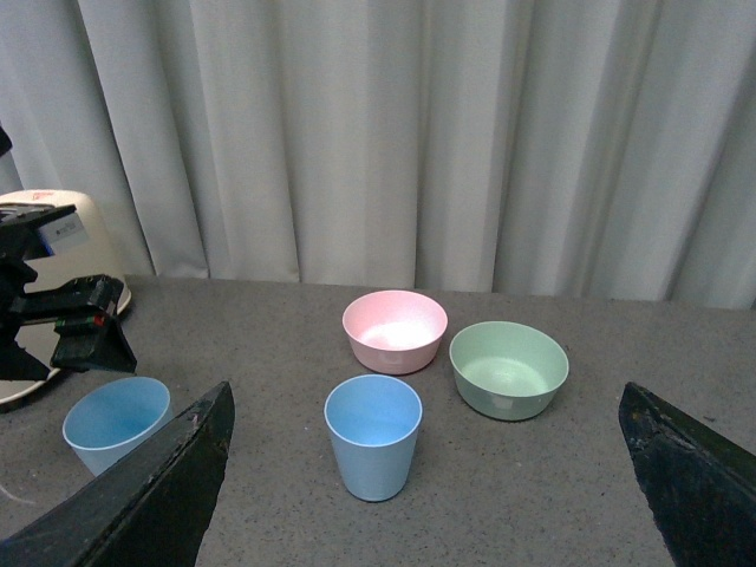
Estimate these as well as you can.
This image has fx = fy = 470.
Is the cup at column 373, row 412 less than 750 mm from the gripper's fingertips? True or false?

true

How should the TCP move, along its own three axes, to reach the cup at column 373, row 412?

left 13 mm; down 232 mm; forward 228 mm

